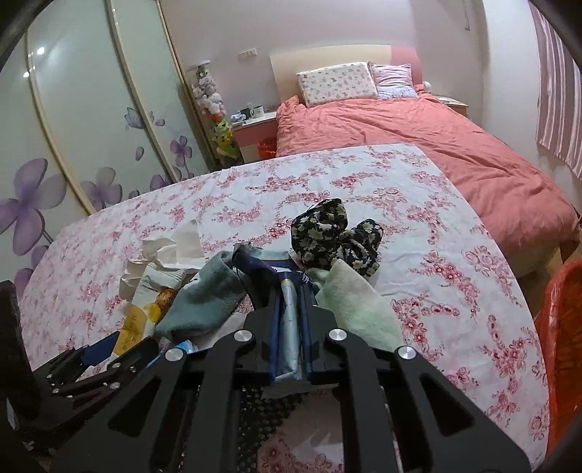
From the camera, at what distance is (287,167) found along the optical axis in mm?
344

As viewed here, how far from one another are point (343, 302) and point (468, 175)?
2.869 feet

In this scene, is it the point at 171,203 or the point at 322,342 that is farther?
the point at 171,203

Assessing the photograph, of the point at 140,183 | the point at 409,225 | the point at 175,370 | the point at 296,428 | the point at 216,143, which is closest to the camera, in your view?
the point at 175,370

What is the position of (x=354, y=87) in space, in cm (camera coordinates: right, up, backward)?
(54.8, 129.3, -157.7)

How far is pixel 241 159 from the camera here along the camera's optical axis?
83.94 inches

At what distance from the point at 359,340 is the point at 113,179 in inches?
55.22

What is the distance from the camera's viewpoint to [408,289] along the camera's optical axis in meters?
0.159

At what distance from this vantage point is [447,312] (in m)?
0.135

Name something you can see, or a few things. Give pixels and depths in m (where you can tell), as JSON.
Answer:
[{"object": "pale green cloth", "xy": [357, 302], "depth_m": 0.126}, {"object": "paper", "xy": [171, 251], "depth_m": 0.207}, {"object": "blue-and-silver foil wrapper", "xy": [289, 342], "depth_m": 0.085}, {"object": "orange-red bin", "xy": [564, 346]}, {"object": "black flowered cloth", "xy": [335, 233], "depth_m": 0.164}, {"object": "pink bed", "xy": [437, 146], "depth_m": 0.854}]

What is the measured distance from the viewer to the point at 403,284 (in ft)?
0.538

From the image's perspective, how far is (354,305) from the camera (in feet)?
0.410

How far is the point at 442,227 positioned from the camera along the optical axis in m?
0.194

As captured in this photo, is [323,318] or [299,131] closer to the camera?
[323,318]

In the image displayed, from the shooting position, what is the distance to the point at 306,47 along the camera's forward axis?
1.539 meters

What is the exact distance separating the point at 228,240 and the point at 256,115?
2.002 meters

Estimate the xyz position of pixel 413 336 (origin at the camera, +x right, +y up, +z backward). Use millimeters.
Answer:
(87, -71, -132)

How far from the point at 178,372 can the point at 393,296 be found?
15.6cm
